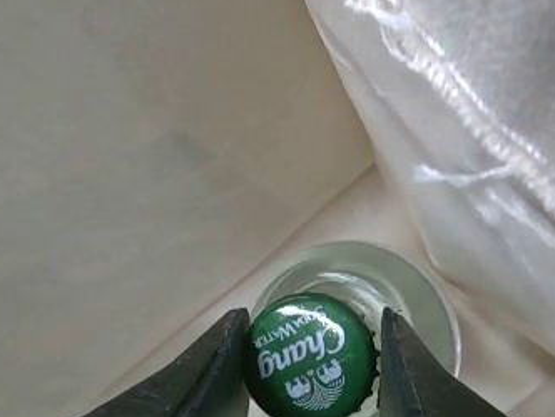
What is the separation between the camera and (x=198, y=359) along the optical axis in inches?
4.43

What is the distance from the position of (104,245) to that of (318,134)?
75mm

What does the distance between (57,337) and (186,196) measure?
0.288ft

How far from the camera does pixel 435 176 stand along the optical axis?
0.293 feet

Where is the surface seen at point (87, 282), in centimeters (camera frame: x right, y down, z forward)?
(-6.1, 2.4, 21.8)

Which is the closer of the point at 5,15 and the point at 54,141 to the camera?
the point at 5,15

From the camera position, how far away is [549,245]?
2.62 inches

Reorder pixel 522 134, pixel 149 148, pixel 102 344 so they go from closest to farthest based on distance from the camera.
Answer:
pixel 522 134 < pixel 149 148 < pixel 102 344

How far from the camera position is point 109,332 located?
0.266 meters

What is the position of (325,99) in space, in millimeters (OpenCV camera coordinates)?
(14, -32, 195)

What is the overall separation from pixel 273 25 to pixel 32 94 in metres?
0.050

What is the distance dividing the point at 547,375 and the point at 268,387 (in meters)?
0.206

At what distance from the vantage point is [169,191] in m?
0.188

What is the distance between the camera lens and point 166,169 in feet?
0.575

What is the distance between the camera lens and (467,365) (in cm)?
27.6

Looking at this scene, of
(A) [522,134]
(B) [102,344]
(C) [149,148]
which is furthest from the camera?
(B) [102,344]

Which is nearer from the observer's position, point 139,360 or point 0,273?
point 0,273

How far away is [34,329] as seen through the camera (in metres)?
0.229

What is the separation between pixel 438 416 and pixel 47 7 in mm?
85

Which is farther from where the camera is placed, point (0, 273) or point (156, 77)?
point (0, 273)

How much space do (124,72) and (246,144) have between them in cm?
6.0

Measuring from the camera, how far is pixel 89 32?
0.385 feet

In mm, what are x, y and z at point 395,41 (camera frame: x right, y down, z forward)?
(12, -17, 67)
